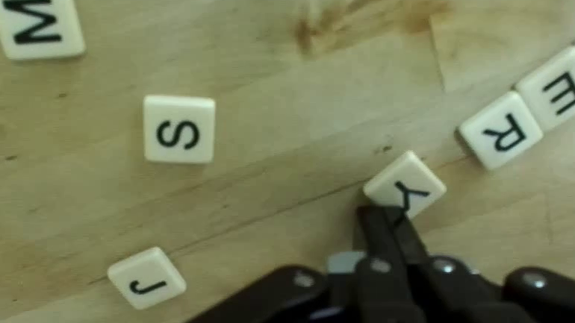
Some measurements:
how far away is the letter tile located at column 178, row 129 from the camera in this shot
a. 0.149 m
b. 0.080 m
a
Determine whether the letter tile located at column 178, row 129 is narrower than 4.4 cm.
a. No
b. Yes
b
